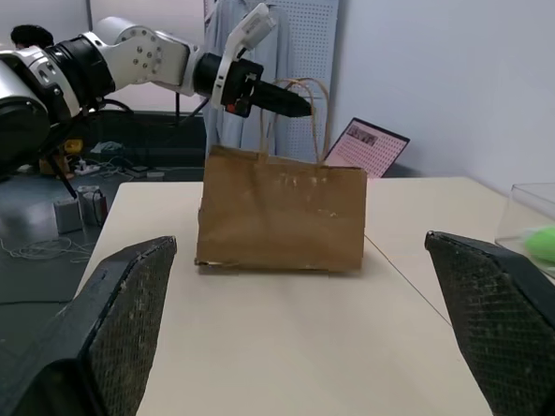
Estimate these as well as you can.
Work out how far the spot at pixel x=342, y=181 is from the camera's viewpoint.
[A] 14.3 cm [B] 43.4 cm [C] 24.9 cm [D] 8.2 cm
B
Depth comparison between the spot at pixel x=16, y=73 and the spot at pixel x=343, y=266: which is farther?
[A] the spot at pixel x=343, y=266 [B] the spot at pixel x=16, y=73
A
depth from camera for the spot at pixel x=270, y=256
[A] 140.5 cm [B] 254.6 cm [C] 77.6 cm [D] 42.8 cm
D
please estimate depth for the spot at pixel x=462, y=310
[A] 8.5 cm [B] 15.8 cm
A
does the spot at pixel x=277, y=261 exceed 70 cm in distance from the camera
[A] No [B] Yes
A
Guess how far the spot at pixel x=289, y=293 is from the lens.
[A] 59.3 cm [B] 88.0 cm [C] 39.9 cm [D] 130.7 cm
C
